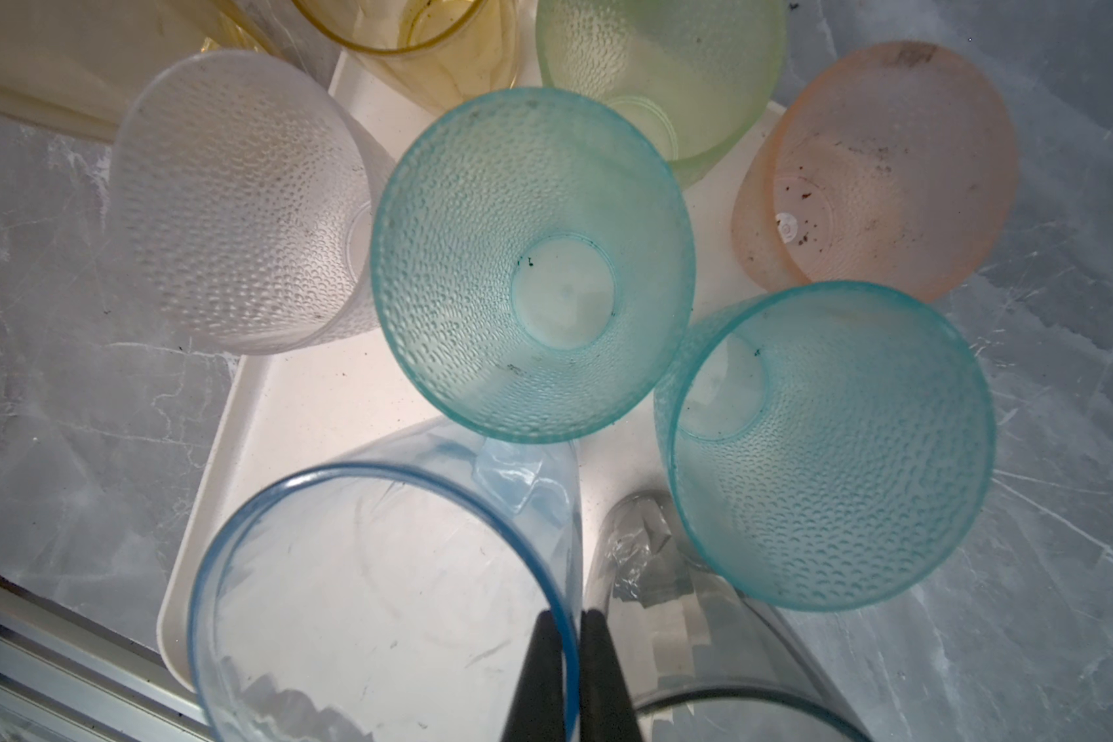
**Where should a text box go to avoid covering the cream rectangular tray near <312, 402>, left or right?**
right

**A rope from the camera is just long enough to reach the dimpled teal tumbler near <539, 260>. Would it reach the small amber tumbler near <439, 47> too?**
yes

